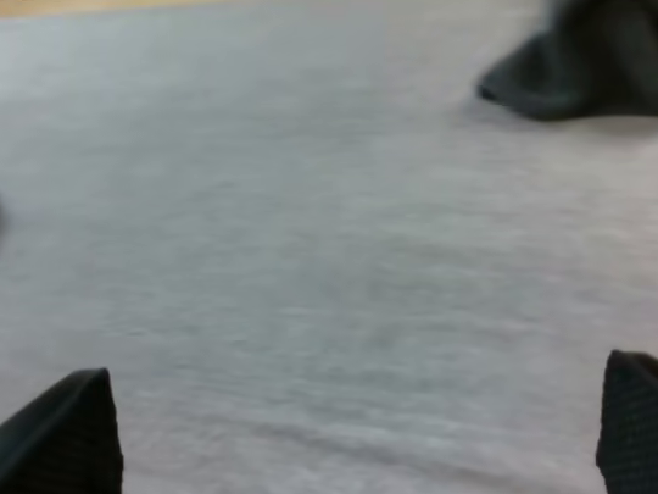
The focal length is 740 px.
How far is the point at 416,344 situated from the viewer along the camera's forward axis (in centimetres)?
44.8

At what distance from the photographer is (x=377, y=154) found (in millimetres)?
557

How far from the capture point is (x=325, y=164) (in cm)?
56.7

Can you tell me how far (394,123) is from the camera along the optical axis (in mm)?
571

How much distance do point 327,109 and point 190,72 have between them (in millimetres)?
163

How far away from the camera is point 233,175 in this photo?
1.936 feet

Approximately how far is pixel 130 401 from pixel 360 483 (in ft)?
0.553

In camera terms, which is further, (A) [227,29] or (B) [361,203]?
(A) [227,29]

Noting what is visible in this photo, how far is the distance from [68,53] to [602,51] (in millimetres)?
538

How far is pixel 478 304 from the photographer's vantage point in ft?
1.486

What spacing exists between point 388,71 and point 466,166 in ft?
0.434

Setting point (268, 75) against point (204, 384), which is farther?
point (268, 75)

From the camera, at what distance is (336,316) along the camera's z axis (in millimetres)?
478

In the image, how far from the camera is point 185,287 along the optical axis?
20.95 inches

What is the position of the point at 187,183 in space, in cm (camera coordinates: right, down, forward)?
(-11.5, -5.1, 60.1)

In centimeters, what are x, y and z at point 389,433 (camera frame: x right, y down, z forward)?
(3.4, 10.5, 41.9)

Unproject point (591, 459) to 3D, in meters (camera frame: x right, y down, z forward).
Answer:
(0.132, 0.107, 0.379)

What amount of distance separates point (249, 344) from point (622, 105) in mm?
297

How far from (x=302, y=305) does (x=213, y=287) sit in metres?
0.073

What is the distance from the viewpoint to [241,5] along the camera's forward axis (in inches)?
29.06
